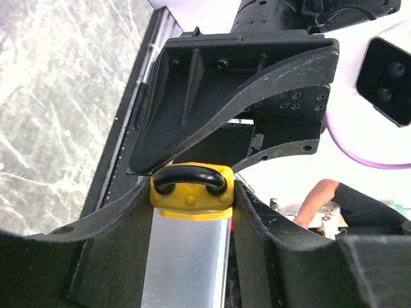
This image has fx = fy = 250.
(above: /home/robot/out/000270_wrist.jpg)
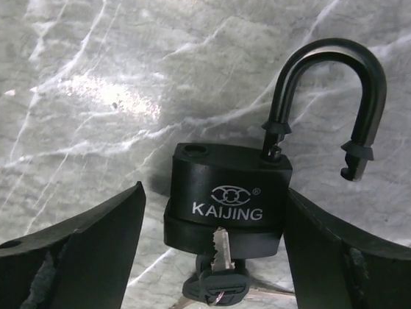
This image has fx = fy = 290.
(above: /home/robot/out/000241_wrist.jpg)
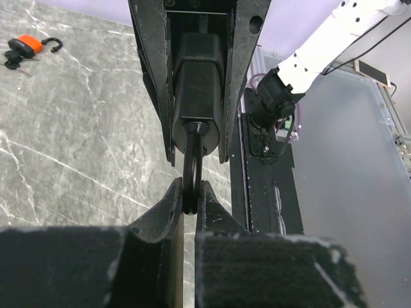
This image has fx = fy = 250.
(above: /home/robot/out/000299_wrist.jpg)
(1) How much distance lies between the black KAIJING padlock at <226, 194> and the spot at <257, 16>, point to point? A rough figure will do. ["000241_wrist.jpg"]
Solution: about 7 centimetres
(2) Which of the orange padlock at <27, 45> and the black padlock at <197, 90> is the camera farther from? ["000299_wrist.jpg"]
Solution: the orange padlock
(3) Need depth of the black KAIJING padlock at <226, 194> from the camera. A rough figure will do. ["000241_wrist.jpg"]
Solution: about 12 centimetres
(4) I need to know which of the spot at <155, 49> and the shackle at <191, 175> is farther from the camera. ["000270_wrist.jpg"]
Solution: the spot at <155, 49>
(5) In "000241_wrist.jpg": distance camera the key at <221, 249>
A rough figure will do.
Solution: about 13 centimetres
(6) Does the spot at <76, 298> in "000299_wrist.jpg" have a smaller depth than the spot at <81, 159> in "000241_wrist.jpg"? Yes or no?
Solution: yes
